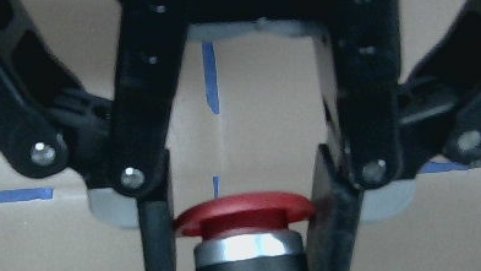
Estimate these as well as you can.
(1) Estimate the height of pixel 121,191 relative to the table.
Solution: 0.334 metres.
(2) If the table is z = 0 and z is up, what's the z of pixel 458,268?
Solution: 0.000 metres.
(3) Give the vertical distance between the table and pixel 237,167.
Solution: 0.000 metres.
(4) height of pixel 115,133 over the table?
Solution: 0.344 metres.
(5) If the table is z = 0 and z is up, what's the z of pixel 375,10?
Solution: 0.361 metres.
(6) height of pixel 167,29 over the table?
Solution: 0.361 metres.
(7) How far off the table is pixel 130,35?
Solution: 0.360 metres.
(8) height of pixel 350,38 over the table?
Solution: 0.359 metres.
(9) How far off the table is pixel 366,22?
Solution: 0.360 metres.
